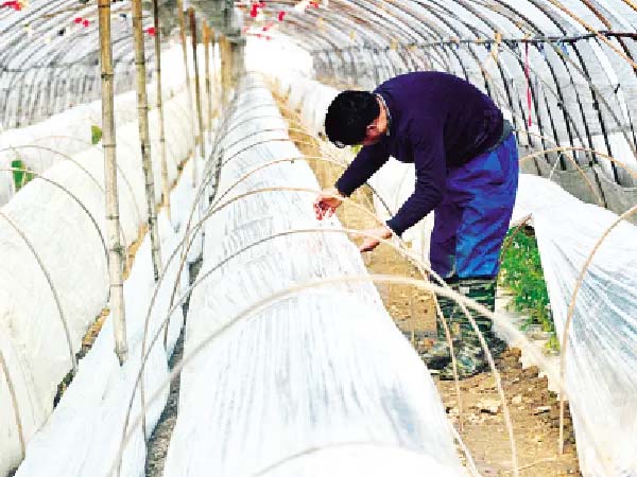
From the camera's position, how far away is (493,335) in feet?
21.3

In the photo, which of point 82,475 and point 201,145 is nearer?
point 82,475

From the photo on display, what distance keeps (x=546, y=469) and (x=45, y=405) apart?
255cm

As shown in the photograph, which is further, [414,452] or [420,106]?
[420,106]

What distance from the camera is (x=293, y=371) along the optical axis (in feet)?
9.87

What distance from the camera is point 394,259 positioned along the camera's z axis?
9.23 meters

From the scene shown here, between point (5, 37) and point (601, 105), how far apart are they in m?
11.6

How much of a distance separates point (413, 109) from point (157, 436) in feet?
7.01

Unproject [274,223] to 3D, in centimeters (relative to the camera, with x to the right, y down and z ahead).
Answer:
(-24, -8, 521)

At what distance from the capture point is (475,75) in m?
13.9

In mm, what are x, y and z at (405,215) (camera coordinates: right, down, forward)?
(414, -109, 4555)

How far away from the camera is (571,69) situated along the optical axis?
9.59 meters

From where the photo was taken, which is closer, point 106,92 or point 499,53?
point 106,92

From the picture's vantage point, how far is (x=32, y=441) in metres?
4.45

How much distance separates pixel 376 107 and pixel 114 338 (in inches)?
84.9

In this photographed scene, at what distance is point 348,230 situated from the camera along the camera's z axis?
3.60m

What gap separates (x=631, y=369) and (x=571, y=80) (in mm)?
5915

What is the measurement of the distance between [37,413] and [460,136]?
2623 mm

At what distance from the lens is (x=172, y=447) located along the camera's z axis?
2.95 m

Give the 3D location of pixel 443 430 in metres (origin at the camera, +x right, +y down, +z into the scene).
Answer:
(0.36, 0.56, 2.75)

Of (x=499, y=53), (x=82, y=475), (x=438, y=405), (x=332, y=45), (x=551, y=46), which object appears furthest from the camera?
(x=332, y=45)

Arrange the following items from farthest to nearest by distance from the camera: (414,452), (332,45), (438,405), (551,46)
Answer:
(332,45)
(551,46)
(438,405)
(414,452)

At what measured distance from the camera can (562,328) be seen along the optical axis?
493 cm
